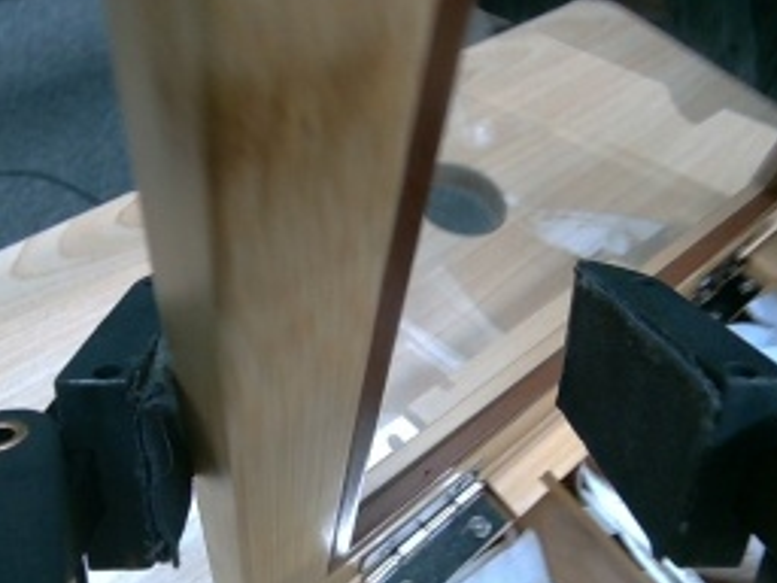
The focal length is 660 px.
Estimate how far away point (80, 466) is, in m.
0.076
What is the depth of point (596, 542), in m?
0.157
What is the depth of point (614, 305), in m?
0.093
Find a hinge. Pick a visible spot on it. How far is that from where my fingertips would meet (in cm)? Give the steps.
Where the fingertips would meet: at (374, 299), depth: about 10.8 cm
Hinge: at (459, 520), depth: about 15.4 cm
Ahead = object depth - fingertip depth = 15.4 - 10.8 = 4.6 cm
Right of the fingertips: about 2.2 cm
Down from the fingertips: about 4.9 cm
Total distance = sqrt(ahead^2 + right^2 + down^2) = sqrt(4.6^2 + 2.2^2 + 4.9^2) = 7.1 cm
